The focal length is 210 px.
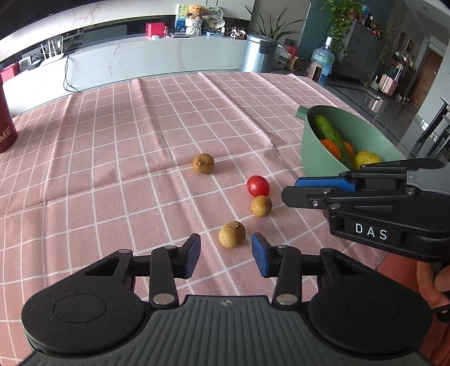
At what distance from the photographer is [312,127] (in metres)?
0.289

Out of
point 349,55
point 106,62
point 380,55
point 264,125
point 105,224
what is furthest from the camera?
point 380,55

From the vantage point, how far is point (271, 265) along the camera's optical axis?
10.0cm

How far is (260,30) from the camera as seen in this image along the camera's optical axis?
162.9cm

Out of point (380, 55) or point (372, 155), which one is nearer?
point (372, 155)

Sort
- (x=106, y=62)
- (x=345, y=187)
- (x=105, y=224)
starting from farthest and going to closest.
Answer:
(x=106, y=62) → (x=105, y=224) → (x=345, y=187)

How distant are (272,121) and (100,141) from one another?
1.028 feet

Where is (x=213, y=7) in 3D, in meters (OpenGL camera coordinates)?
(-0.110, 1.587, -1.333)

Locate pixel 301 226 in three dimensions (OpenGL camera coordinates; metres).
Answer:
(0.092, -0.047, -0.242)

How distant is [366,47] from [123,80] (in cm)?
318.3

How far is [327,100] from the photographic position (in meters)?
0.547

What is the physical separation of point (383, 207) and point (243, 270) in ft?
0.479

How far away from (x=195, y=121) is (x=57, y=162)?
244 millimetres

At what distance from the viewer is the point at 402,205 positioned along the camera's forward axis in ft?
0.270

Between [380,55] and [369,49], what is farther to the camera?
[380,55]

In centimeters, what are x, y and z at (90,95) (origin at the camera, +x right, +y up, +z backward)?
(-31.6, 21.6, -38.0)

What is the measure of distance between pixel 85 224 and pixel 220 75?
1.642 ft

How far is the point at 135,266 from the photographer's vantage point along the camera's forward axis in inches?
3.28

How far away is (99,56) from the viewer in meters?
1.085

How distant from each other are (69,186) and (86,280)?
0.226 metres

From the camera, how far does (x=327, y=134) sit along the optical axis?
27.3 cm

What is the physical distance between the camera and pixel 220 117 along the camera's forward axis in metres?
0.373

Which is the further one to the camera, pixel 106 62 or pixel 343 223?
pixel 106 62
